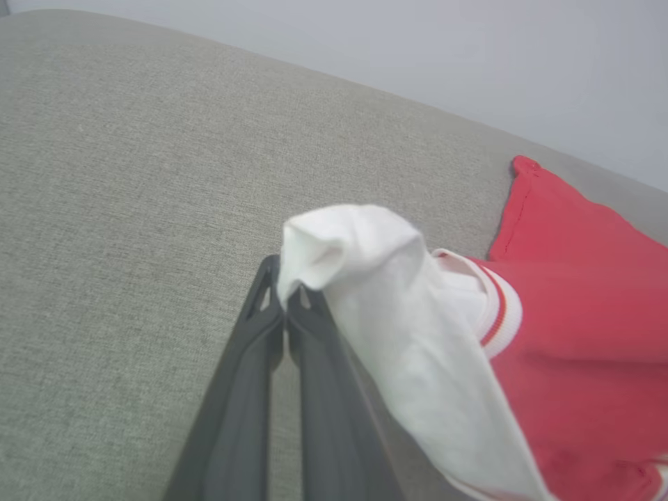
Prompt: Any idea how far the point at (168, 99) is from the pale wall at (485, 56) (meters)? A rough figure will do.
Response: Around 0.52m

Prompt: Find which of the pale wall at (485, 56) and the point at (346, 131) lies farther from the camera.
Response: The pale wall at (485, 56)

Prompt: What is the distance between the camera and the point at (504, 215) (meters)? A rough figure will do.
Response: Around 0.31m

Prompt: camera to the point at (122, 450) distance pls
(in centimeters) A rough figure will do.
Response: Around 13cm

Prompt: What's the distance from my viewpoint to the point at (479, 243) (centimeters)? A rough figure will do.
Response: Around 27cm

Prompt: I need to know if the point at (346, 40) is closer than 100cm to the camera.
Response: Yes

